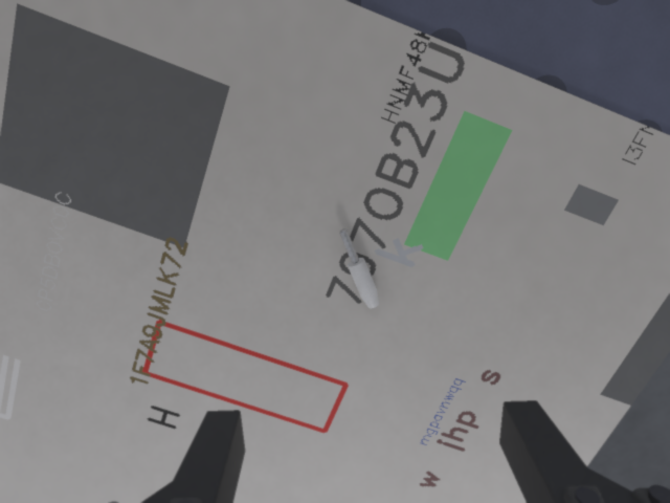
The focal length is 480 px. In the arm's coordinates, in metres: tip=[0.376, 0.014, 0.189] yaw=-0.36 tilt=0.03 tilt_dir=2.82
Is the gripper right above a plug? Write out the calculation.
Plug: pixel (360, 272)
Spot straight below the gripper: (362, 274)
Gap right in the image ≈ 0.000 m
Gap up in the image ≈ 0.001 m
Image right, in the arm's axes = (cos(yaw), sin(yaw)) = (cos(-0.36), sin(-0.36)) = (0.936, -0.352)
Image up, in the arm's axes = (-sin(yaw), cos(yaw)) = (0.352, 0.936)
Move = gap right × image right + gap up × image up = 0.000 × (0.936, -0.352) + 0.001 × (0.352, 0.936) = (0.000, 0.001) m
New position = tip + move = (0.376, 0.014) + (0.000, 0.001) = (0.376, 0.015) m
Length of the move = √(0.000² + 0.001²) = 0.001 m
Lined up (within 0.02 m)? 0.001 < 0.02, so yes
